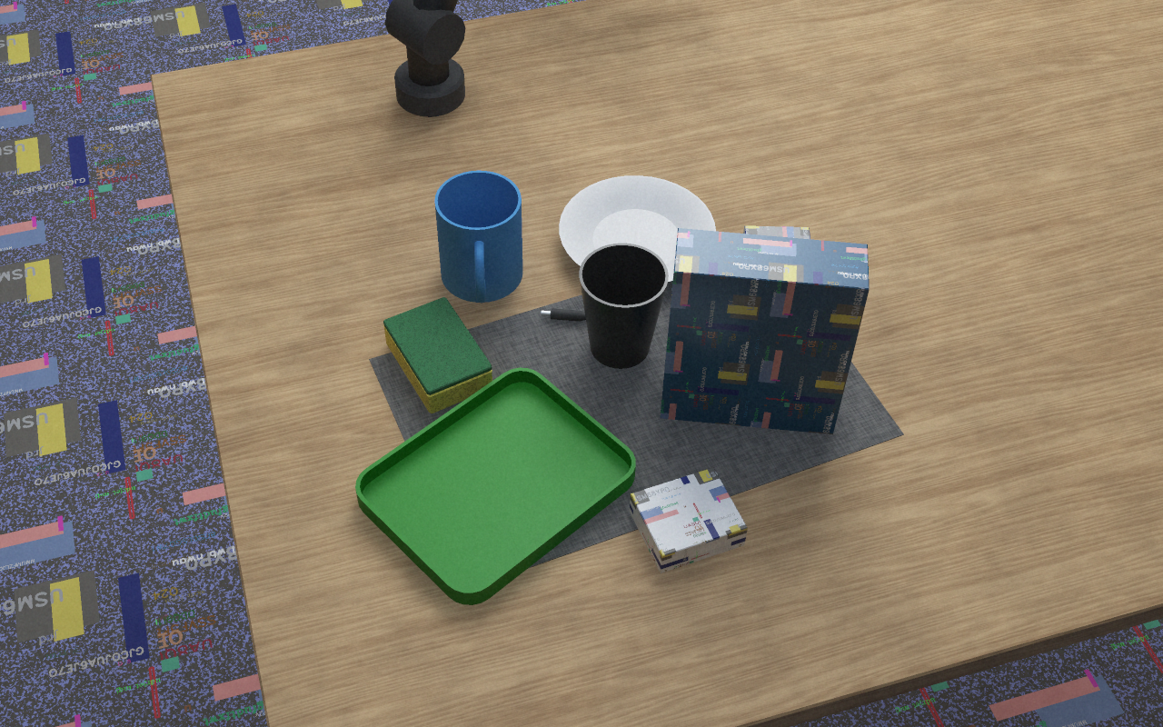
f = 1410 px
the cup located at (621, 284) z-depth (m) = 1.42
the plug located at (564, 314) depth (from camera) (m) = 1.45
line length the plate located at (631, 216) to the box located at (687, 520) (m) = 0.42
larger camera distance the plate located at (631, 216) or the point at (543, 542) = plate located at (631, 216)
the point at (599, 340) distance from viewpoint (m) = 1.39
